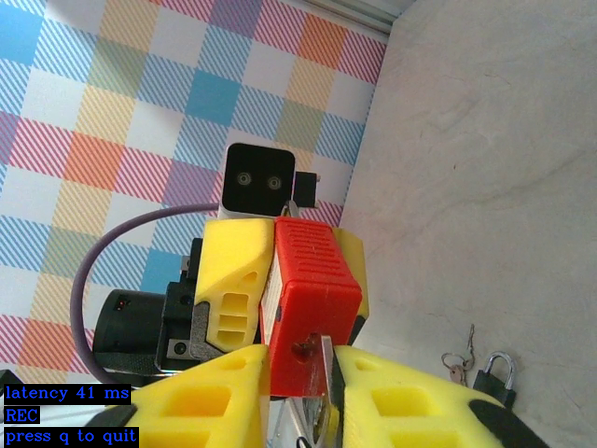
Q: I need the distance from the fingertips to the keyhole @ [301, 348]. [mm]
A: From the fingertips, the distance to the keyhole @ [301, 348] comes to 6 mm.
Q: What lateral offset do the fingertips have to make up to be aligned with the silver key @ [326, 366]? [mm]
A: Compared with the fingertips, the silver key @ [326, 366] sits off to the side by 6 mm to the right.
